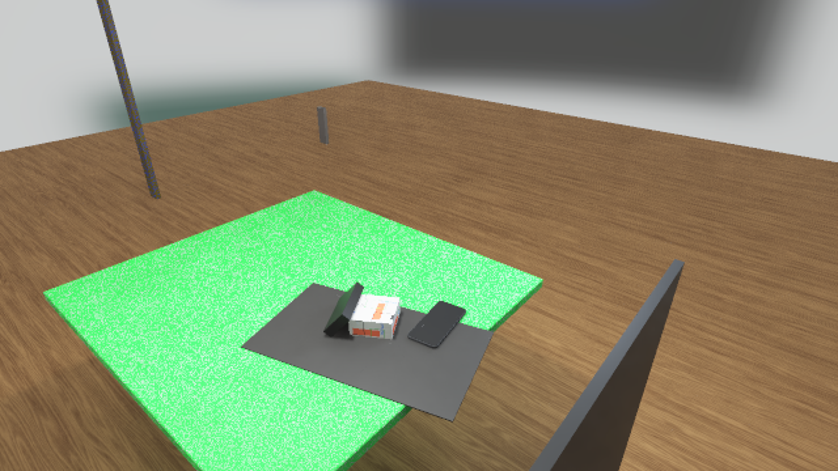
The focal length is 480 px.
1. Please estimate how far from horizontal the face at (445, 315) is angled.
0 degrees
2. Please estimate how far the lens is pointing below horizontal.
28 degrees
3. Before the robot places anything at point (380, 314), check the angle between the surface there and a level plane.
0 degrees
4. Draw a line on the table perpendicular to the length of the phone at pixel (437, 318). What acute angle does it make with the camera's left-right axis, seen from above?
30 degrees
